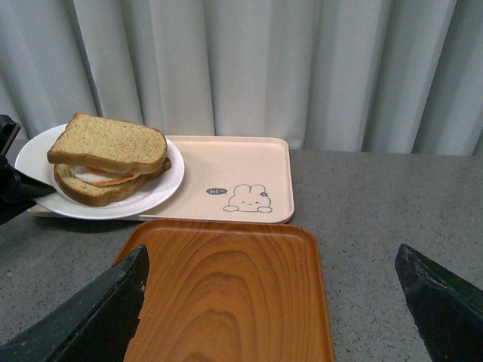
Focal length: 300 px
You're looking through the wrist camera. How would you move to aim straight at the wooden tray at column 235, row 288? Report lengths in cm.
left: 1.5 centimetres, down: 18.5 centimetres
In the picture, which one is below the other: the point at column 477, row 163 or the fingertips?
the fingertips
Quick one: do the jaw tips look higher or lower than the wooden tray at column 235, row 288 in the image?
higher
